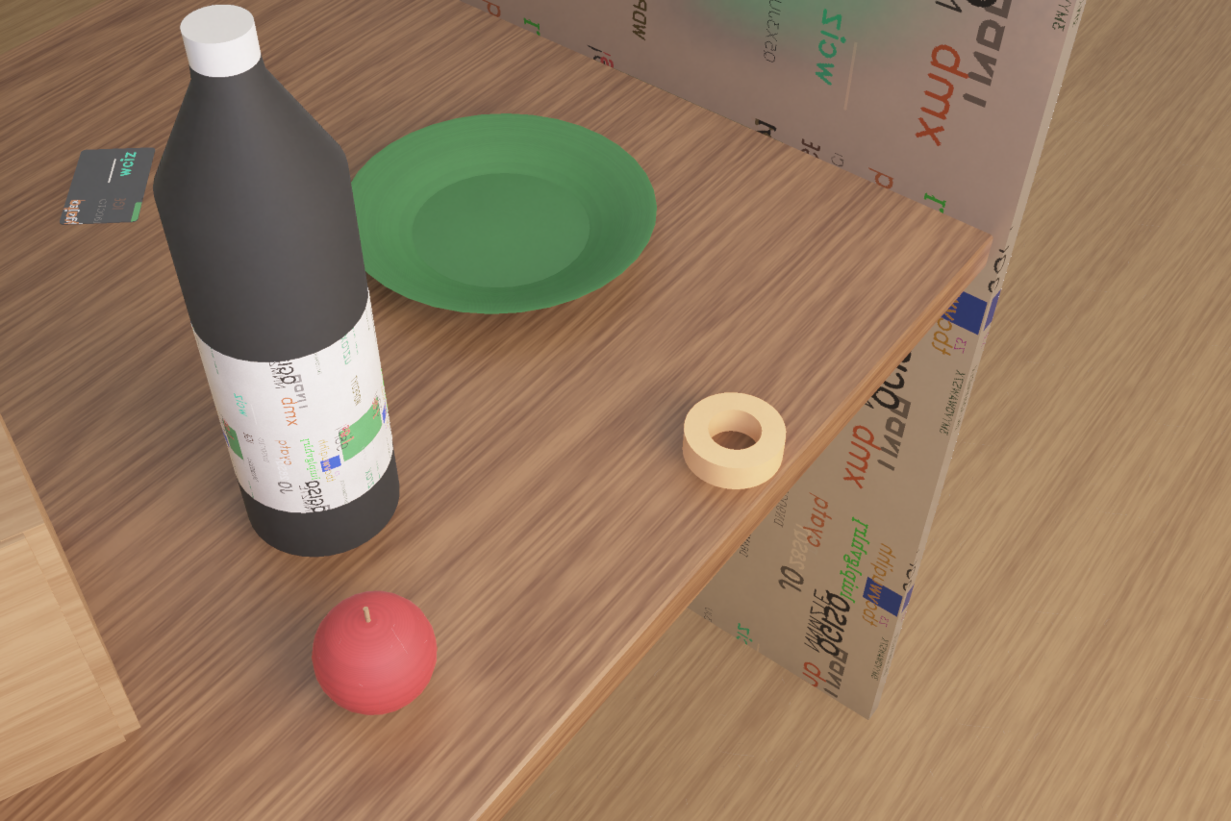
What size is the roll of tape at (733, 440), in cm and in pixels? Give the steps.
True span ~ 5.9 cm
Edges: (684, 434), (783, 447)
Span in the image = sqrt((783 - 684)**2 + (447 - 434)**2) = 100 px
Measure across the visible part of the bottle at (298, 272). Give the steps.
True span ~ 8.6 cm
Edges: (185, 305), (362, 254)
Span in the image = sqrt((362 - 185)**2 + (305 - 254)**2) = 184 px
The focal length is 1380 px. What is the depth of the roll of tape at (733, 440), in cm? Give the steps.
Depth = focal length * true span / span in the image = 1380 * 5.9 / 100 = 81.4 cm
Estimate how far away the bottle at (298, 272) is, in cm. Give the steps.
Depth = focal length * true span / span in the image = 1380 * 8.6 / 184 = 64.5 cm
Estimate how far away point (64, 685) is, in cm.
64.1
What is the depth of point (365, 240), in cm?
92.9
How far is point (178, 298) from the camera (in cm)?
91.4
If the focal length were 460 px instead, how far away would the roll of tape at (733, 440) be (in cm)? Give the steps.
Depth = focal length * true span / span in the image = 460 * 5.9 / 100 = 27.1 cm
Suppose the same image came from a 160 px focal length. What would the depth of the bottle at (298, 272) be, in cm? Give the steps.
Depth = focal length * true span / span in the image = 160 * 8.6 / 184 = 7.5 cm
